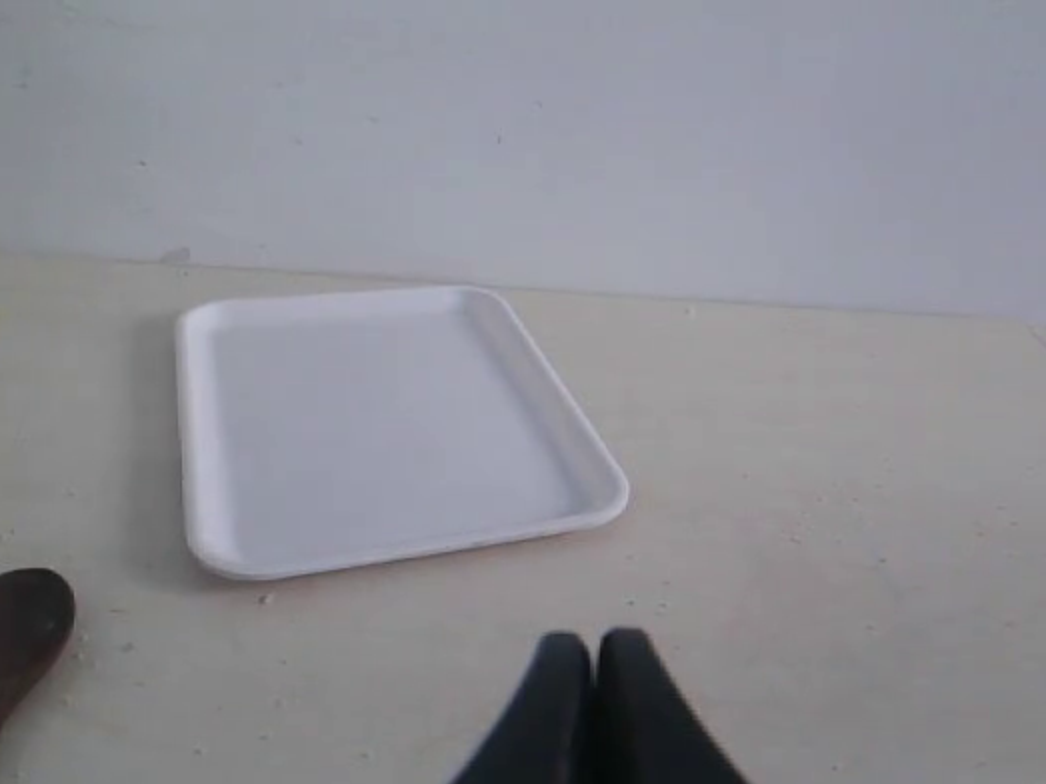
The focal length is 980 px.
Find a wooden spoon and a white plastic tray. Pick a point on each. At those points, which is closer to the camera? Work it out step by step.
Wooden spoon: pixel (21, 611), depth: about 35.8 cm
White plastic tray: pixel (391, 425), depth: about 51.6 cm
Comparison: 35.8 < 51.6
Answer: wooden spoon
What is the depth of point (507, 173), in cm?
63.5
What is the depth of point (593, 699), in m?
0.097
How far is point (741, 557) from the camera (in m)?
0.451
